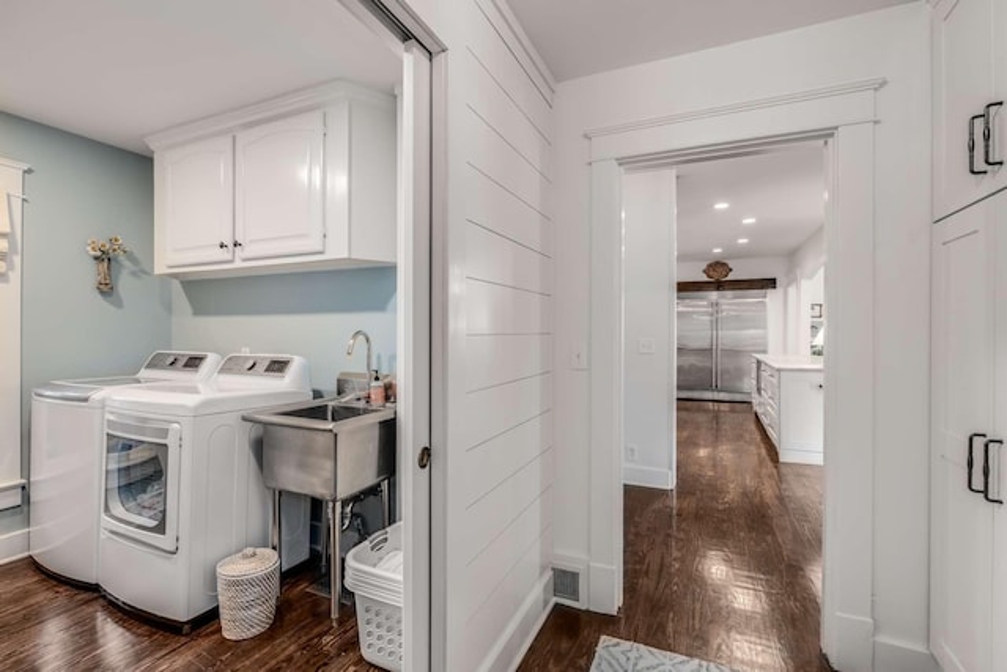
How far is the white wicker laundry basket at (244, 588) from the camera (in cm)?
183.8
